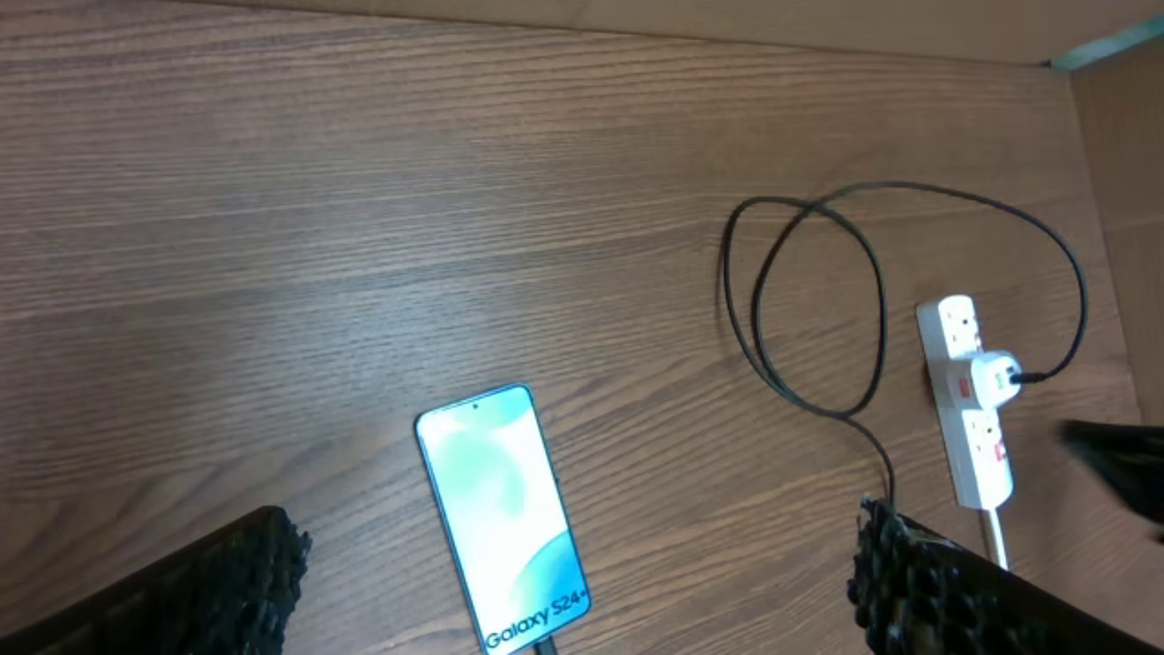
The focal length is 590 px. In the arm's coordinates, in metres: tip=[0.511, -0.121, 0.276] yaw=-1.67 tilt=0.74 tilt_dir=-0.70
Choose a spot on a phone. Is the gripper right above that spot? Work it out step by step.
Phone: at (479, 435)
Where the gripper would land: (357, 444)
Error right in the picture ≈ 0.070 m
Error up in the picture ≈ 0.005 m
Picture right, in the arm's axes = (cos(yaw), sin(yaw)) = (cos(-1.67), sin(-1.67)) = (-0.099, -0.995)
Picture up, in the arm's axes = (-sin(yaw), cos(yaw)) = (0.995, -0.099)
Move = error right * picture right + error up * picture up = 0.070 * (-0.099, -0.995) + 0.005 * (0.995, -0.099) = (-0.002, -0.070) m
Target = tip + move = (0.511, -0.121) + (-0.002, -0.070) = (0.509, -0.191) m
Length of the move = sqrt((-0.002)^2 + (-0.070)^2) = 0.070 m
Lined up (within 0.02 m)? 0.070 >= 0.02, so no
